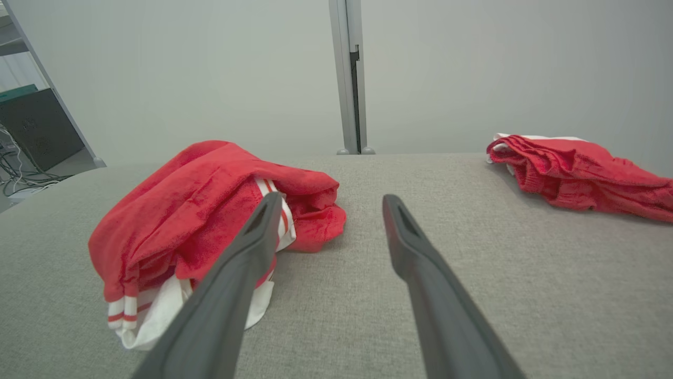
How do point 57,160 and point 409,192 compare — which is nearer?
point 409,192

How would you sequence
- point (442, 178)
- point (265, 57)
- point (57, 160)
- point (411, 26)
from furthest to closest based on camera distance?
1. point (57, 160)
2. point (265, 57)
3. point (411, 26)
4. point (442, 178)

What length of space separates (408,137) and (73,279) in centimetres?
67.3

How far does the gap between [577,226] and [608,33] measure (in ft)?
1.776

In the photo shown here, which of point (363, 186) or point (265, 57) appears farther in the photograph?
point (265, 57)

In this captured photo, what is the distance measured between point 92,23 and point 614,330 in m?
1.154

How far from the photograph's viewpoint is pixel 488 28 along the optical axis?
0.525 m

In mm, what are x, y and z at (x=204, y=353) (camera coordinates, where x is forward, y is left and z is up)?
(52, 27, -35)

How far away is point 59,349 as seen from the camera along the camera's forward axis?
18.3 cm

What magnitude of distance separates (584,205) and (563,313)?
0.421 ft

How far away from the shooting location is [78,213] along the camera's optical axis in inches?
13.54

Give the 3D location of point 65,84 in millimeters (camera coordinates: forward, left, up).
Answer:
(817, 906, 341)

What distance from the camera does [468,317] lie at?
60 millimetres

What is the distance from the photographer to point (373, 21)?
55.8 cm

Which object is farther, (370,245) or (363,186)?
(363,186)

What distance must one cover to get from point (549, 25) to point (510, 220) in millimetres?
514

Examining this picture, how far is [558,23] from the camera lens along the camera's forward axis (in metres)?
0.495

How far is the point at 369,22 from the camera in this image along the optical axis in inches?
22.11

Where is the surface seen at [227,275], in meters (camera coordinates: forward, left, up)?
(0.068, 0.028, -0.024)

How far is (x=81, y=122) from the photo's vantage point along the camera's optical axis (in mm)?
897

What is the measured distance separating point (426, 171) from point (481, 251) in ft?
0.498

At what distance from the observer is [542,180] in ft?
0.828

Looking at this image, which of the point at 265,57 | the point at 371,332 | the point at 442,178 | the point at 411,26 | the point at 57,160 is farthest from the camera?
the point at 57,160
